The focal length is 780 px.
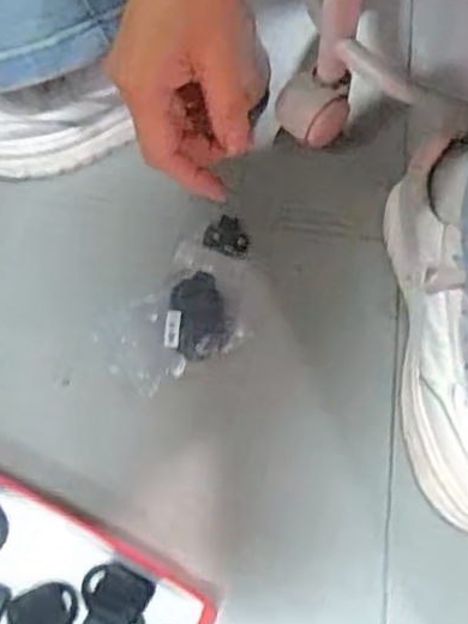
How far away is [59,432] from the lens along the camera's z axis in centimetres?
51.4

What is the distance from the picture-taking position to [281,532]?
1.603ft

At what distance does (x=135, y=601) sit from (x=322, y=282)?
239 millimetres

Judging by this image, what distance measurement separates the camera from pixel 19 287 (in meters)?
0.559

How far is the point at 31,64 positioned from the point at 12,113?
7.1 centimetres

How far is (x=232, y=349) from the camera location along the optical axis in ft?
1.743

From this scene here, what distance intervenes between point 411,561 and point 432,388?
0.104 m

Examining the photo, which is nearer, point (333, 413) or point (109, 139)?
point (333, 413)

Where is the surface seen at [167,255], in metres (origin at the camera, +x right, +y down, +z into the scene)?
(-0.049, -0.042, 0.565)

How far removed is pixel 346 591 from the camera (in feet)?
1.548

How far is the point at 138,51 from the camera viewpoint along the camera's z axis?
13.64 inches

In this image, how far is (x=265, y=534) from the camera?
0.487m

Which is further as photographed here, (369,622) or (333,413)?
(333,413)

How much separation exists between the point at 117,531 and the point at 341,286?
220 millimetres

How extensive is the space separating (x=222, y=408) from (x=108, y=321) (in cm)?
10.1

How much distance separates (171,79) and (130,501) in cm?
26.7

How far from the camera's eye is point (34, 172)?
0.587 m

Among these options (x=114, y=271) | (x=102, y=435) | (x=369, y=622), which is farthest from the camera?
(x=114, y=271)

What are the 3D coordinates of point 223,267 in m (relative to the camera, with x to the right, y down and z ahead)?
(-0.007, -0.033, 0.555)

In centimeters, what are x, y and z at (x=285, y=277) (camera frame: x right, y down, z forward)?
(3.6, -2.5, 55.5)

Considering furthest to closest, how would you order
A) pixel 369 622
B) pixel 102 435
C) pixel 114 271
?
pixel 114 271, pixel 102 435, pixel 369 622

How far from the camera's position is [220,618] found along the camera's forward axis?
1.525ft
